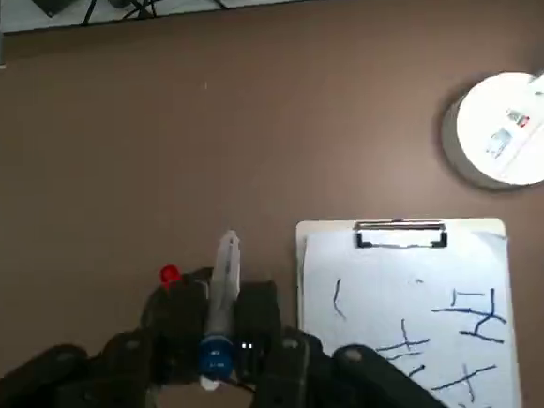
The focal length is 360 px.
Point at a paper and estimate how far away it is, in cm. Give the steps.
Pixel: (430, 309)
Edge pixels: (304, 321), (511, 318)
Span in the image = √((511 − 304)² + (321 − 318)²) = 207 px
True span ≈ 21.4 cm
Distance = focal length × true span ÷ span in the image = 360 × 21.4 ÷ 207 = 37.2 cm
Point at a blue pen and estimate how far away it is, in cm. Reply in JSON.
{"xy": [216, 366], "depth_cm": 10.8}
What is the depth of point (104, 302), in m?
0.410
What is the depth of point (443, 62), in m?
0.414
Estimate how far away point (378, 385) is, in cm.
8.7
